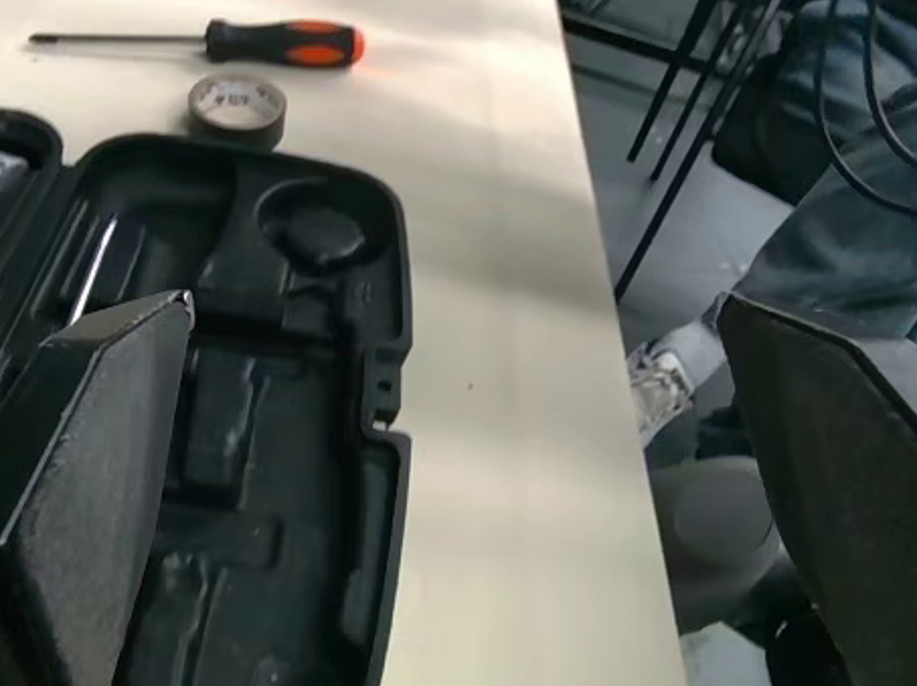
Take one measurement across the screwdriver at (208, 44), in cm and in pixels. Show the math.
Real size ≈ 17.9 cm
Edges: (31, 44), (363, 44)
Size in the image = 363 - 31 = 332 px
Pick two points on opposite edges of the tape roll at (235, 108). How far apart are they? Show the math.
Real size ≈ 4.6 cm
Edges: (190, 101), (283, 117)
Size in the image = √((283 - 190)² + (117 - 101)²) = 94 px
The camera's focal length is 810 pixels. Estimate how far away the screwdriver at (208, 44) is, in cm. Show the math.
Distance from the camera = focal length × real size / size in the image = 810 × 17.9 / 332 = 43.7 cm
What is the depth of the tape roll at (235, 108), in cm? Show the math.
Distance from the camera = focal length × real size / size in the image = 810 × 4.6 / 94 = 39.6 cm
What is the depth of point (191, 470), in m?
0.250
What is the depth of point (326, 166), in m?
0.358
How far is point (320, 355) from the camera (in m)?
0.302
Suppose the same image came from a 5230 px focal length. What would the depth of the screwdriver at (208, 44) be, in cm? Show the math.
Distance from the camera = focal length × real size / size in the image = 5230 × 17.9 / 332 = 282.0 cm
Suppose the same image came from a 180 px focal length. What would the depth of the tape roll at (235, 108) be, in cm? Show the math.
Distance from the camera = focal length × real size / size in the image = 180 × 4.6 / 94 = 8.8 cm
